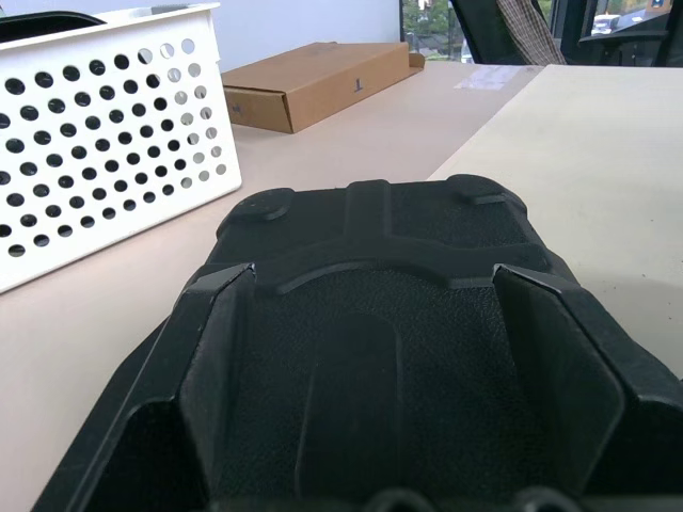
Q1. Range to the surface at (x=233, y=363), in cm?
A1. 8.1 centimeters from the camera.

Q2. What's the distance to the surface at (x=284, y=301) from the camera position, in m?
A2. The surface at (x=284, y=301) sits about 0.116 meters away.

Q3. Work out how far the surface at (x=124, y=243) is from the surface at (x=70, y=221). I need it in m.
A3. 0.037 meters or so.

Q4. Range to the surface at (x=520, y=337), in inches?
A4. Approximately 3.4 inches.

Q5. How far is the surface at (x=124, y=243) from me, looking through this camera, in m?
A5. About 0.265 meters.

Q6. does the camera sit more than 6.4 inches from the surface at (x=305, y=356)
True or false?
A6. false

